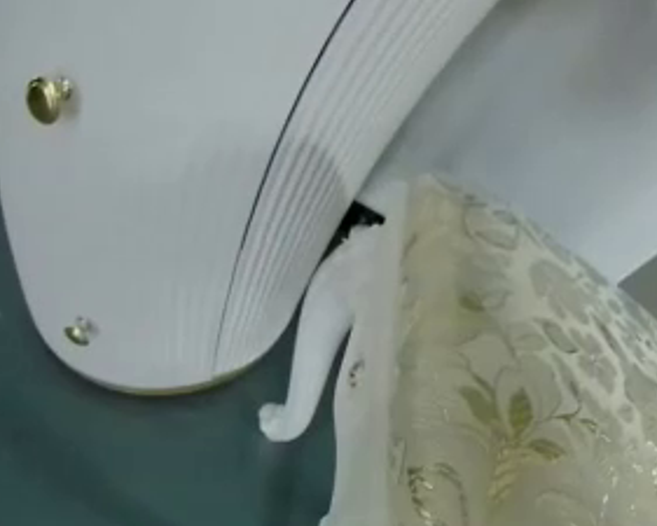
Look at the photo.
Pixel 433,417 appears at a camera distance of 9.1 cm.
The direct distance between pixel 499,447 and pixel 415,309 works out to 5.2 cm.
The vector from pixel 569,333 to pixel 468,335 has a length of 4.3 cm.
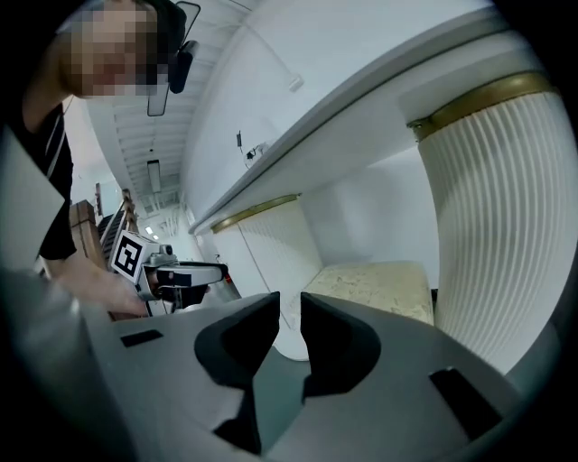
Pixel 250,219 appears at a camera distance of 41.3 cm.
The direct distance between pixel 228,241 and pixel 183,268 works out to 25.5 cm.
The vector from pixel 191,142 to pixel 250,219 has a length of 257.4 cm.
